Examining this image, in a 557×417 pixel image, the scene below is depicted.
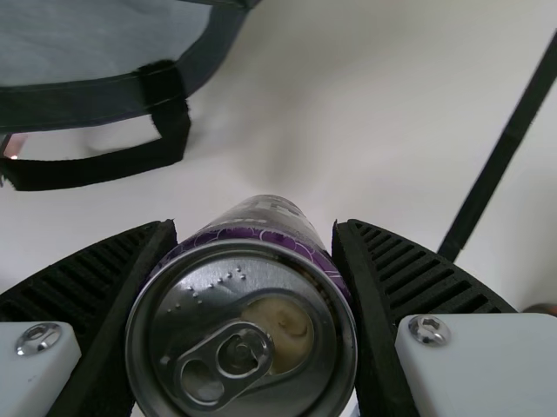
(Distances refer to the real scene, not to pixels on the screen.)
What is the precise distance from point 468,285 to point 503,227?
0.872 feet

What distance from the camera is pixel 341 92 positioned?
300mm

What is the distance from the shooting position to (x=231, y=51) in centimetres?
30.3

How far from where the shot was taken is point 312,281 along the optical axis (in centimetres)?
8.1

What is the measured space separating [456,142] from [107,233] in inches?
12.72

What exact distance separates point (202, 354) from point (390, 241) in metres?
0.06

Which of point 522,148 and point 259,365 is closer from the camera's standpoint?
point 259,365

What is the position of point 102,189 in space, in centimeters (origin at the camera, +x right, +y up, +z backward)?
(-16.2, 1.7, -31.2)

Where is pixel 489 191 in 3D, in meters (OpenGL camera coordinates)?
(0.184, 0.014, -0.297)

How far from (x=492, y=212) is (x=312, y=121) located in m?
0.18

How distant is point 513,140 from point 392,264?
27.9 centimetres

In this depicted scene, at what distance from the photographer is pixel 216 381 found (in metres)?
0.08

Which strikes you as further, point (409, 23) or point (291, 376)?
point (409, 23)

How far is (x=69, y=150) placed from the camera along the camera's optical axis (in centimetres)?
31.2

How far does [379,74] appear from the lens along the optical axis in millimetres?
298

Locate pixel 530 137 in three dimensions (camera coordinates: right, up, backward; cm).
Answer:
(21.8, 6.1, -29.4)

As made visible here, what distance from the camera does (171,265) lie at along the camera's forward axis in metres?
0.08

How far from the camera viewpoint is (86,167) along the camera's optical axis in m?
0.31

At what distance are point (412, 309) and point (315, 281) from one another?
0.88 inches

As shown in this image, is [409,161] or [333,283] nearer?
[333,283]

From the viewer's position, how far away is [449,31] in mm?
294
